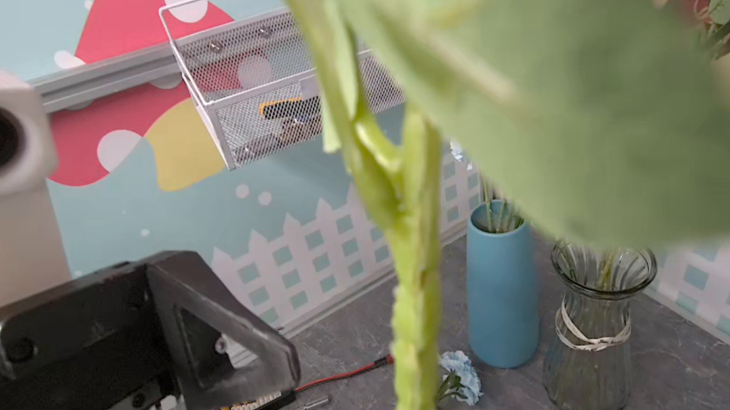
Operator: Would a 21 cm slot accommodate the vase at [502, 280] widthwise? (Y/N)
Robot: Y
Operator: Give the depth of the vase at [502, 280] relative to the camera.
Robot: ~53.4 cm
